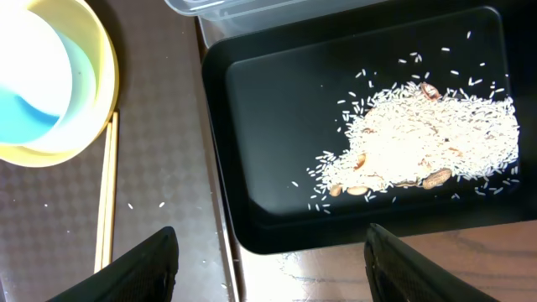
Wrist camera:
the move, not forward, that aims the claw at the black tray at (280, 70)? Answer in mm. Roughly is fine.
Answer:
13 mm to the right and 32 mm up, then it's aligned.
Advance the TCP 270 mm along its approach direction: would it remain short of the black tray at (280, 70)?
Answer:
No
